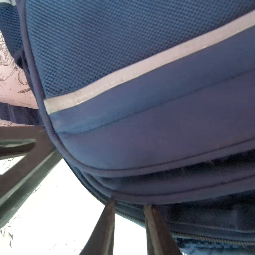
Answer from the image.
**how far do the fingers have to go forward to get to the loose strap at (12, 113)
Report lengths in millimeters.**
About 138mm along the axis.

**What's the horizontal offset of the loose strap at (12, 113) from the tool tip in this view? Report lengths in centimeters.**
17.1cm to the left.

